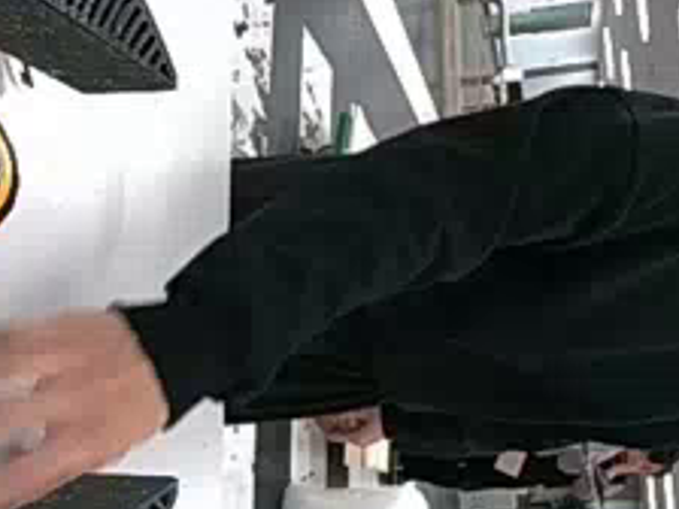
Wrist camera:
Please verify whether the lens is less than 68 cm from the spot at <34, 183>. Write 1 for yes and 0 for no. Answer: 1
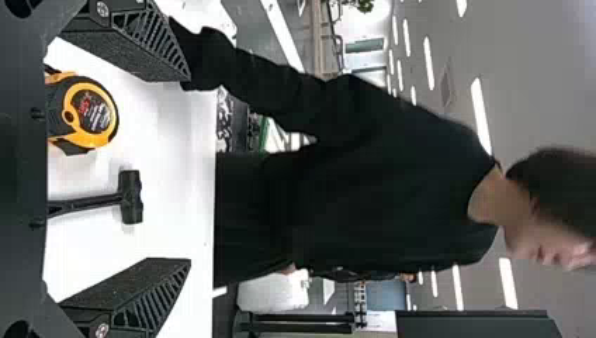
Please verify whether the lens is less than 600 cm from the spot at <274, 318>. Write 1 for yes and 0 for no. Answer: 1
